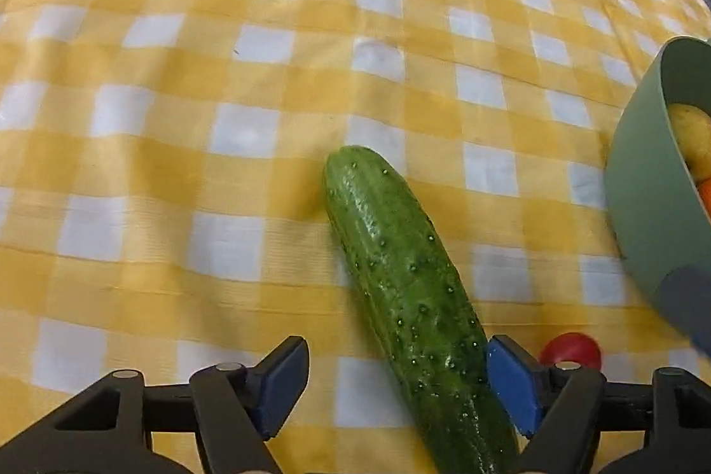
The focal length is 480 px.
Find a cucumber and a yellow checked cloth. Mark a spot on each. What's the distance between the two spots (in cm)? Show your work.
Cucumber: pixel (427, 329), depth ≈ 14.7 cm
Yellow checked cloth: pixel (138, 33), depth ≈ 20.8 cm
Difference in the image plane ≈ 19.9 cm
Depth difference = 20.8 - 14.7 = 6.1 cm
Straight-line distance = √(difference in the image plane² + depth difference²) = √(19.9² + 6.1²) = 20.8 cm
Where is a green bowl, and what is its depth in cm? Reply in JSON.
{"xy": [661, 223], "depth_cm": 19.1}
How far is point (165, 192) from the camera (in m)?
0.18
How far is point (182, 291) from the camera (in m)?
0.17
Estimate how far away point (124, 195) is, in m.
0.17
